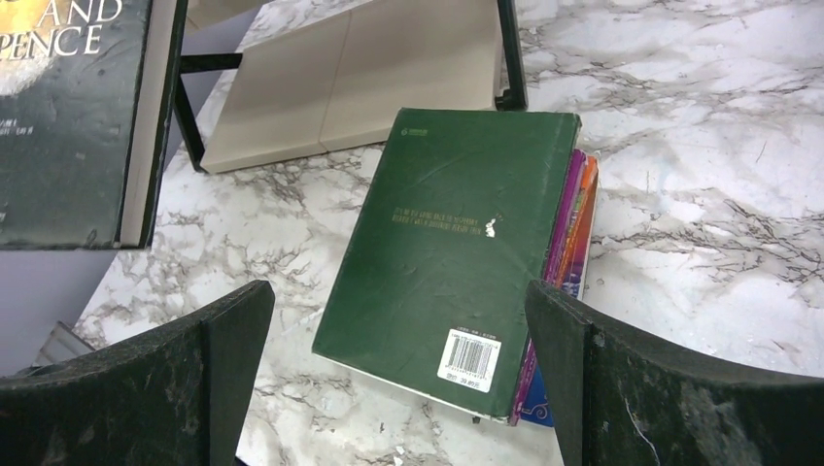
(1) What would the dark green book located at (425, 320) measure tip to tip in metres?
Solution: ~0.215 m
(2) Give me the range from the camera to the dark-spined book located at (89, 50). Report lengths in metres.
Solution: ~0.207 m
